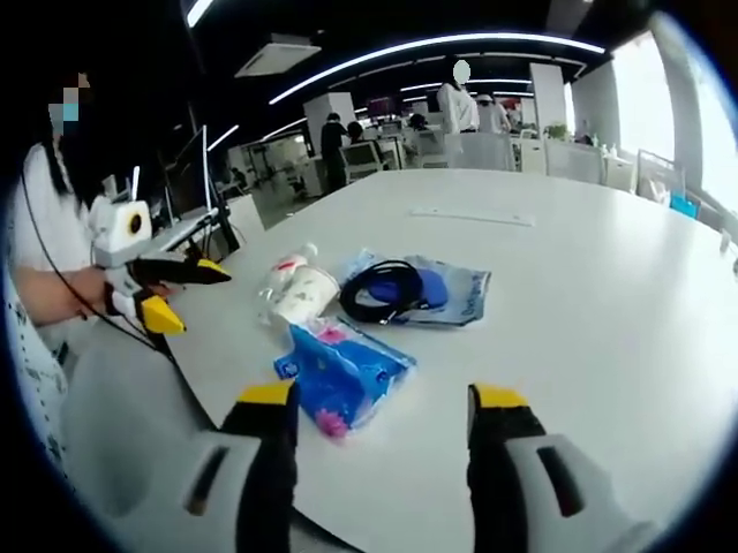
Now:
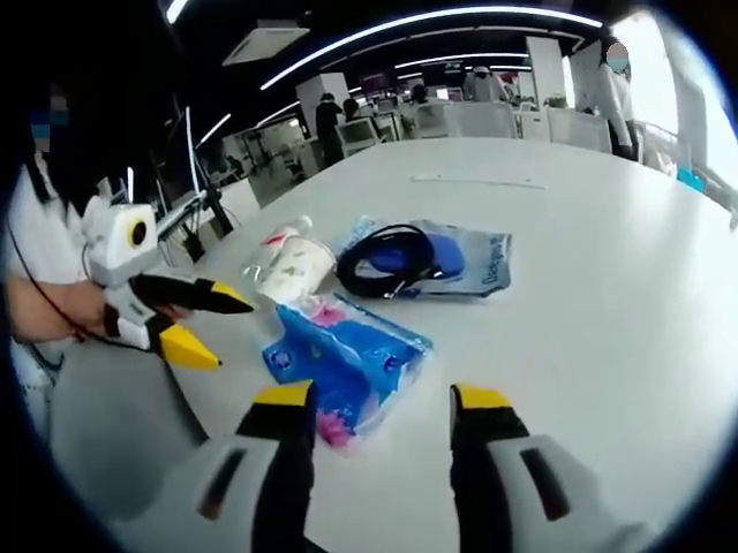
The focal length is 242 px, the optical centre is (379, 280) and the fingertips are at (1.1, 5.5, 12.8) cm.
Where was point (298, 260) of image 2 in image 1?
[307, 288]
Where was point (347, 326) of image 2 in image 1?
[347, 345]
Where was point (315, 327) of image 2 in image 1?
[321, 344]
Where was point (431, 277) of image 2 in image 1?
[419, 307]
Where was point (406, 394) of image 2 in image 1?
[393, 400]
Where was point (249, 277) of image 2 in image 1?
[263, 297]
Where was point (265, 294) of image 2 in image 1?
[279, 314]
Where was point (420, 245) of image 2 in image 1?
[411, 280]
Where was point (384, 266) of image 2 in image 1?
[380, 296]
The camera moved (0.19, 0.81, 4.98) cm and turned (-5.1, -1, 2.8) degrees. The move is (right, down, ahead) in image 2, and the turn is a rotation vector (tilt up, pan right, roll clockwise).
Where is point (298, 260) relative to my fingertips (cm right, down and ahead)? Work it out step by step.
Same point in image 1: (307, 288)
Lens distortion: too large to triangulate
Depth by eye ≈ 24.2 cm
Right of the camera ≈ -8.4 cm
Down from the camera ≈ -2.0 cm
Offset = (right, down, depth) - fingertips = (-8.4, -2.0, 24.2) - (1.1, 5.5, 12.8) = (-9.5, -7.5, 11.4) cm
Between the fingers? no
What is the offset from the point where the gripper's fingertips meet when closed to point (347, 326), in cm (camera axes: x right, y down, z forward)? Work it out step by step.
Same point in image 1: (347, 345)
Lens distortion: small
With the camera's turn undone = (347, 345) rotated by (5.1, 1, -2.8) degrees = (354, 324)
Parallax in x = 354 - 347 = 7 px, too small to triangulate
Depth by eye ≈ 21.0 cm
Right of the camera = (x - centre x) × depth / focal length = (347 - 379) × 21.0 / 242 = -2.8 cm
Down from the camera = (y - centre y) × depth / focal length = (326 - 280) × 21.0 / 242 = 4.0 cm
Offset = (right, down, depth) - fingertips = (-2.8, 4.0, 21.0) - (1.1, 5.5, 12.8) = (-3.9, -1.5, 8.2) cm
Between the fingers? no
